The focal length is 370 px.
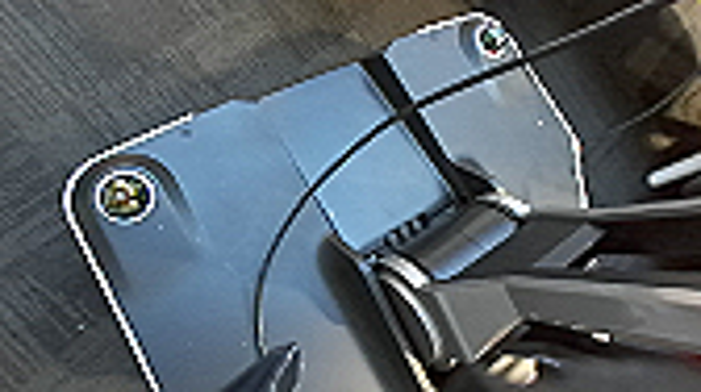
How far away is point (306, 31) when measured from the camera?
2.649 ft

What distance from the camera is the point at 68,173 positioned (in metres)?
0.62
